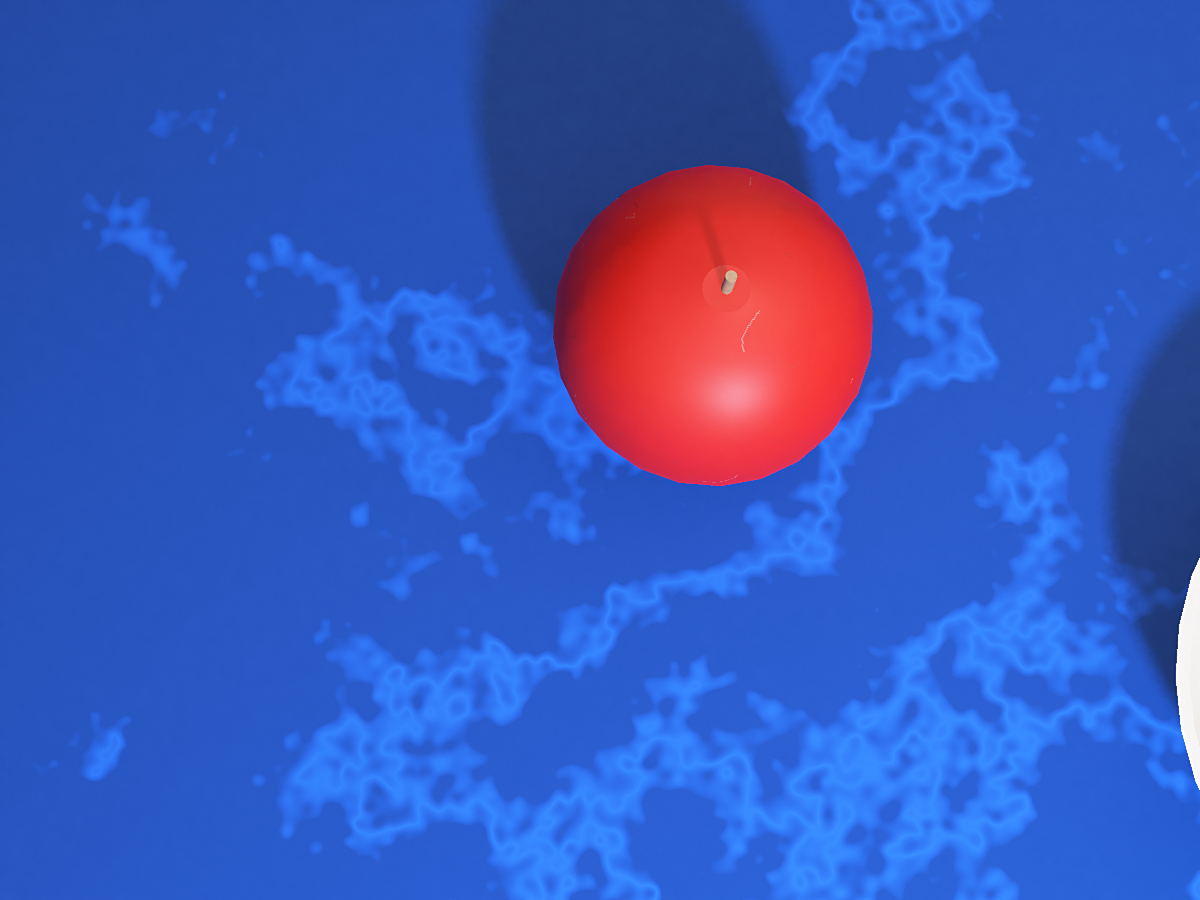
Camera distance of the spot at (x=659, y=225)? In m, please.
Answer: 0.471 m
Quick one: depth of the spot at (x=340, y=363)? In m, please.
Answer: 0.527 m
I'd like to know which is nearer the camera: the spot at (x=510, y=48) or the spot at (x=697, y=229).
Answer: the spot at (x=697, y=229)
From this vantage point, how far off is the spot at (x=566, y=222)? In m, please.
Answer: 0.536 m
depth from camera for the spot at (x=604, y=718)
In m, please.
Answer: 0.514 m
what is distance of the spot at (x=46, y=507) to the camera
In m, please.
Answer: 0.517 m
